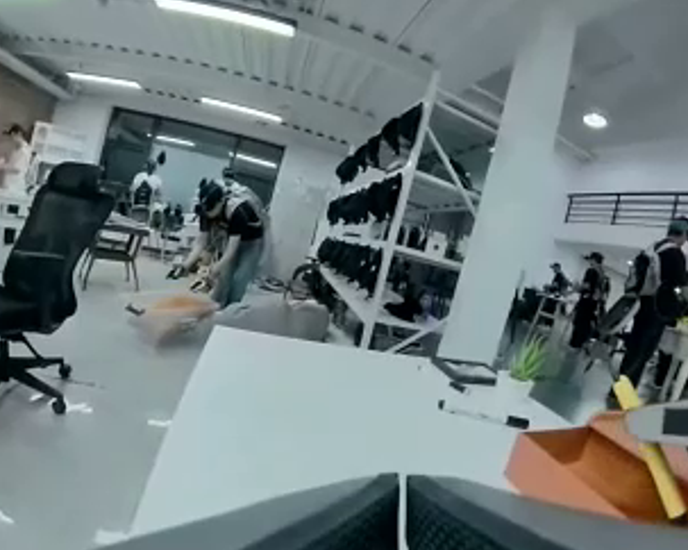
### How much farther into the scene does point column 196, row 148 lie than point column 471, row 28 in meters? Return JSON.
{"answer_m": 2.63}

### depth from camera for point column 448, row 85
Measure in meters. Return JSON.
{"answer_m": 3.05}

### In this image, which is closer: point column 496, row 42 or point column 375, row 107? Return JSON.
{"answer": "point column 496, row 42"}

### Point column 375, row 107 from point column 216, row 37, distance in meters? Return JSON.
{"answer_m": 2.25}

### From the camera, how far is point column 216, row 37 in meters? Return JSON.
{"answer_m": 3.65}

